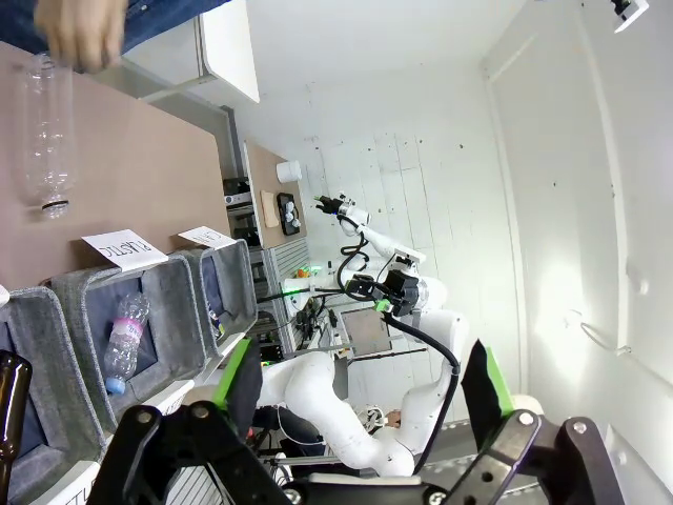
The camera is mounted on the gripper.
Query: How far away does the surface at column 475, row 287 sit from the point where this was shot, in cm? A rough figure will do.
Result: Approximately 309 cm.
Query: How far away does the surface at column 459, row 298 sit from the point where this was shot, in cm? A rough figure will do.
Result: Approximately 313 cm.
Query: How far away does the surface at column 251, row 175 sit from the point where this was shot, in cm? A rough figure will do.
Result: Approximately 199 cm.
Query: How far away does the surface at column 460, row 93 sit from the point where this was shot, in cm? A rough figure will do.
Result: Approximately 294 cm.
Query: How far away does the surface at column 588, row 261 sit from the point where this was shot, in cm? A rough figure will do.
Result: Approximately 187 cm.
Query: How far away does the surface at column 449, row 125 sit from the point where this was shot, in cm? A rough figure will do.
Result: Approximately 300 cm.
